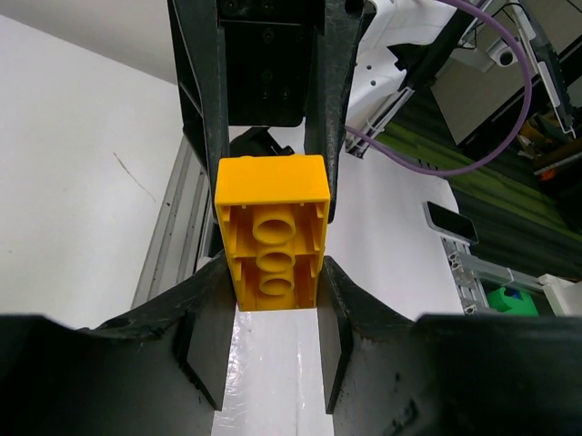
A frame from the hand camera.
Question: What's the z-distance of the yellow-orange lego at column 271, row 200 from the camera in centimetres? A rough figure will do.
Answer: 10 cm

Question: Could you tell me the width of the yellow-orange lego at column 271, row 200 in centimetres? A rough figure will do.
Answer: 3 cm

